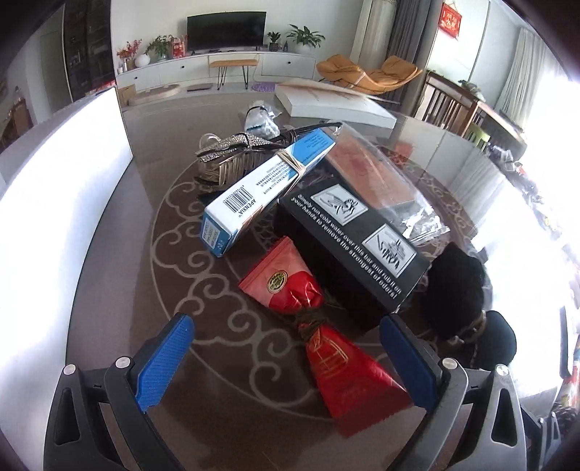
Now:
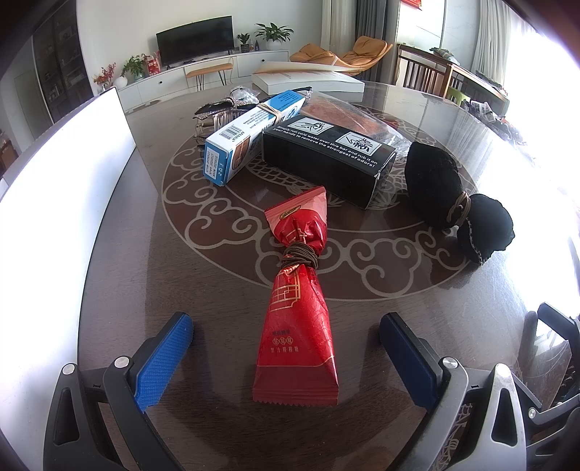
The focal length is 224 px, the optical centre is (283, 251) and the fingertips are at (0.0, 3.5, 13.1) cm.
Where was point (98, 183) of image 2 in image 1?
[82, 214]
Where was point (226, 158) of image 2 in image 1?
[228, 239]
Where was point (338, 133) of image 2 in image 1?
[368, 225]
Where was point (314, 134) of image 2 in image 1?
[340, 224]
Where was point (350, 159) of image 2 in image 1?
[371, 282]
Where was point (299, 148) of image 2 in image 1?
[317, 243]
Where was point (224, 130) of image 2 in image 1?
[231, 196]
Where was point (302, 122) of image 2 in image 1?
[330, 194]
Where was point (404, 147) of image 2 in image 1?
[429, 227]
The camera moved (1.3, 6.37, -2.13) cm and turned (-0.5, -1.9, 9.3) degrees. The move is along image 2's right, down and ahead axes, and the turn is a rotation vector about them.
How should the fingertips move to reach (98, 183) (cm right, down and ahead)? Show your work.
Match in image 1: (82, 214)
Lens distortion: too large to triangulate
Depth ≈ 15.6 cm
Right of the camera ≈ -18.3 cm
Down from the camera ≈ -6.7 cm
From the fingertips = (right, down, depth) - fingertips = (-18.3, -6.7, 15.6) - (0.0, 3.5, 13.1) = (-18.3, -10.2, 2.5) cm
Would closing now pinch that exact spot? no
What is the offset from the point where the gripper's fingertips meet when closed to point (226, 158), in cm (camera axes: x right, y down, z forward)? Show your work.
Match in image 1: (228, 239)
Lens distortion: too large to triangulate
Depth ≈ 14.7 cm
Right of the camera ≈ -4.2 cm
Down from the camera ≈ -6.7 cm
From the fingertips = (right, down, depth) - fingertips = (-4.2, -6.7, 14.7) - (0.0, 3.5, 13.1) = (-4.2, -10.2, 1.6) cm
Would closing now pinch that exact spot? no
